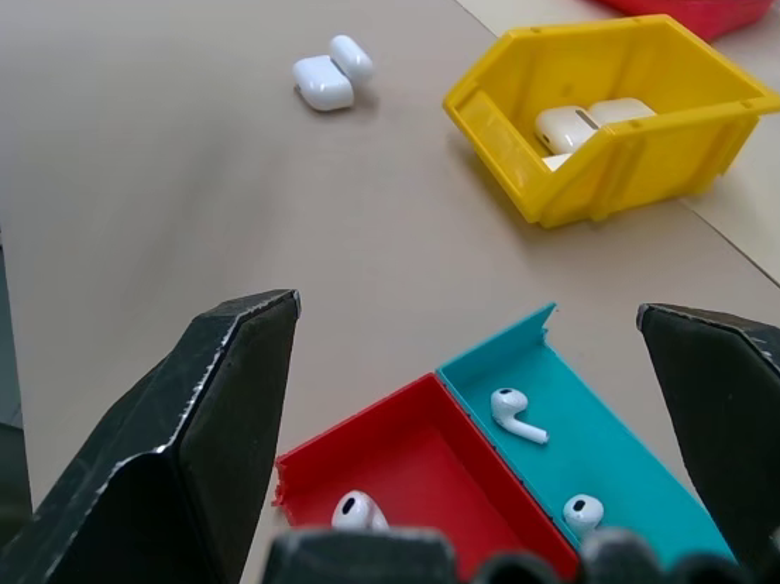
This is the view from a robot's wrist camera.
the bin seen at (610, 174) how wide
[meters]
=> About 0.156m.
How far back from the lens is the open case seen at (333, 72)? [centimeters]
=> About 38.6cm.
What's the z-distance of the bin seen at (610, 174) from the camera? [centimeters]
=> About 30.2cm.
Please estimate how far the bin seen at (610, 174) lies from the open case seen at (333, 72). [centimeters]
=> About 20.5cm.
